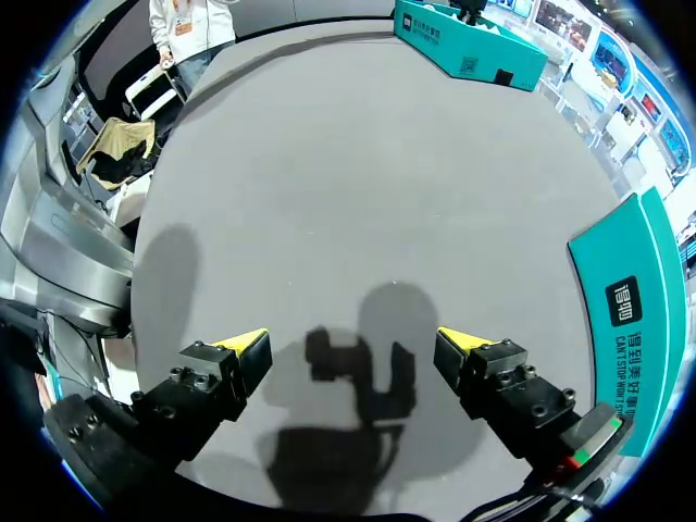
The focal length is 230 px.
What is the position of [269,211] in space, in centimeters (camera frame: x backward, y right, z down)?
(-24.4, -9.4, -4.4)

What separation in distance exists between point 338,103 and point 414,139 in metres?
0.140

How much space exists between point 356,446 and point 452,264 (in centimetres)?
20.2

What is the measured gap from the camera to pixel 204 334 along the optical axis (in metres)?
0.195

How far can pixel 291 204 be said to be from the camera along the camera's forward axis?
24.6 cm

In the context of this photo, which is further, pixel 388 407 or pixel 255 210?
pixel 255 210

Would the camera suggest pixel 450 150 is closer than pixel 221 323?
No

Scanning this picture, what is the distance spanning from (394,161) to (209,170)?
0.261m

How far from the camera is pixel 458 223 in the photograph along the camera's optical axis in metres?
0.232

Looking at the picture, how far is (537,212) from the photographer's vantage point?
9.28 inches

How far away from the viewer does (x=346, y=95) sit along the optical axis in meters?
0.324

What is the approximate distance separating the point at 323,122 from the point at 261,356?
1.020 ft

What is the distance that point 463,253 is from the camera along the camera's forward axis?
8.65 inches

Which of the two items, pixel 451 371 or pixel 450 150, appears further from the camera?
pixel 450 150

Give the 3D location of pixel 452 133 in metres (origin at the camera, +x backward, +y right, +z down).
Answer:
(-0.286, 0.148, -0.173)

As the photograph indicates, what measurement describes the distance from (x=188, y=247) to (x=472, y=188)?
35.6 cm

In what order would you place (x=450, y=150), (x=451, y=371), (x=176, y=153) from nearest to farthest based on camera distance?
1. (x=451, y=371)
2. (x=450, y=150)
3. (x=176, y=153)

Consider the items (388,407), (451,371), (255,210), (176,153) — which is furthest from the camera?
(176,153)

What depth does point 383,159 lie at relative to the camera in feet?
0.873

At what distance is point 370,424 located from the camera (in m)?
0.163

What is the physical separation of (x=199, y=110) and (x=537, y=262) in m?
0.658

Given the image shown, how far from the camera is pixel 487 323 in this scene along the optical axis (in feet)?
0.631

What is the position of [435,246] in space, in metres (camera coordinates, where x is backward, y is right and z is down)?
(-0.224, 0.084, -0.004)
